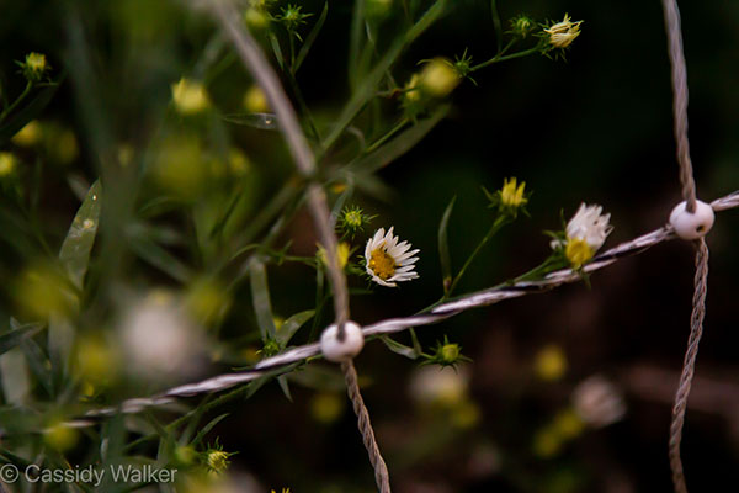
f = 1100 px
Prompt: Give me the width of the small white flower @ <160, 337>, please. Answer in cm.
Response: About 1.4 cm

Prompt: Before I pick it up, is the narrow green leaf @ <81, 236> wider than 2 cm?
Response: No

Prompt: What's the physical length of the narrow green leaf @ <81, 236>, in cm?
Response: About 2.6 cm

